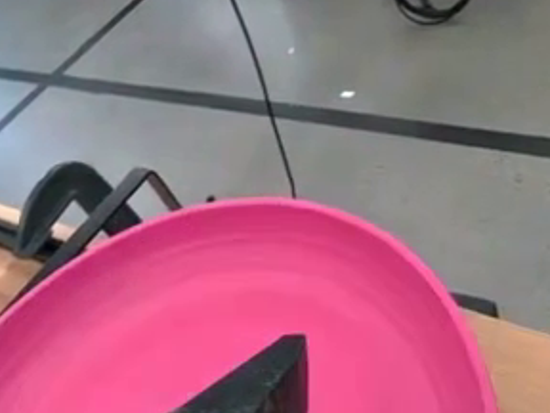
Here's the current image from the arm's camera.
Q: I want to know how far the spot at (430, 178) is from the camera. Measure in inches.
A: 62.8 in
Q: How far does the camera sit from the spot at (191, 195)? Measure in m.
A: 1.959 m
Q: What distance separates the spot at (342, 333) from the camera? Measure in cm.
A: 22.2 cm
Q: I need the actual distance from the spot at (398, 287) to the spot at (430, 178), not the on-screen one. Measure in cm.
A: 143.6 cm
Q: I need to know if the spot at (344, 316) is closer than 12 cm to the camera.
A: No
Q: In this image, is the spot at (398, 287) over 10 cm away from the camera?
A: Yes
